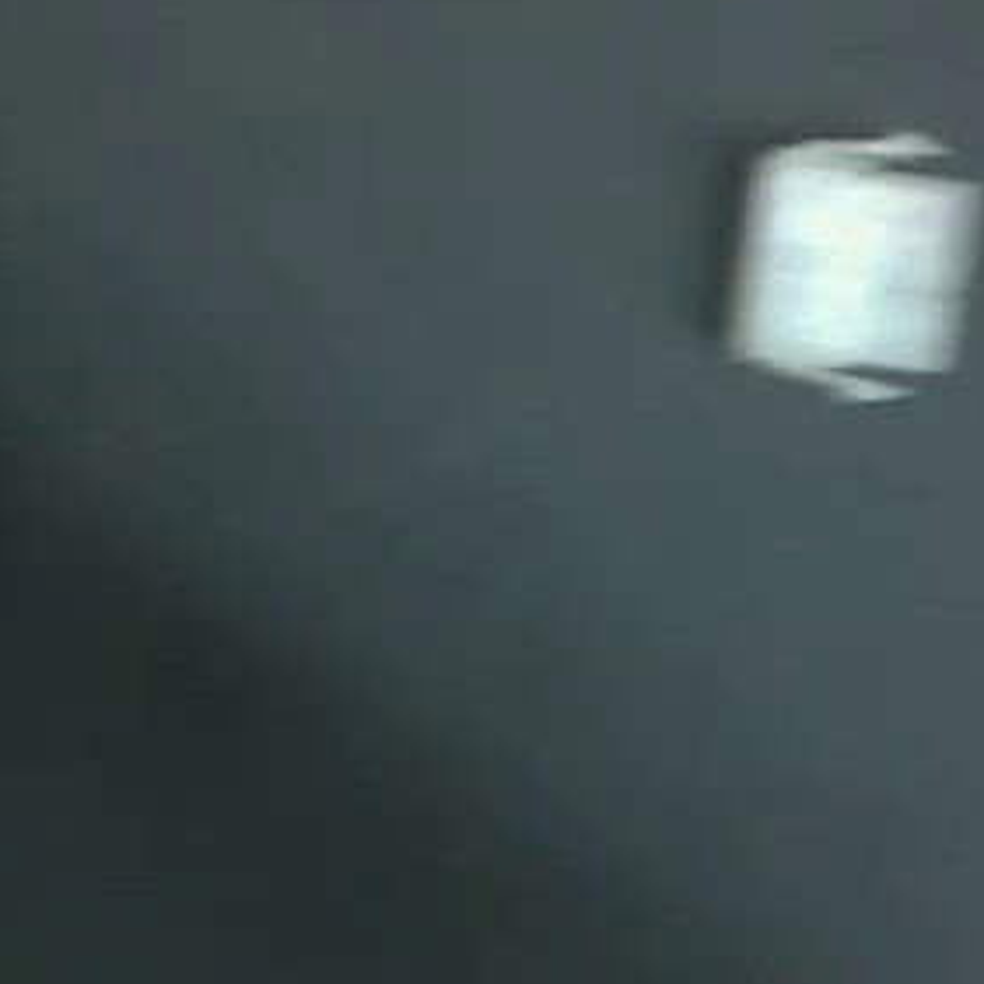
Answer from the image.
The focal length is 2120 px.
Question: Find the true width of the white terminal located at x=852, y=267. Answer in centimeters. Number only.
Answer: 3.0

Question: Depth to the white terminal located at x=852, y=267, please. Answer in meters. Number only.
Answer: 0.251

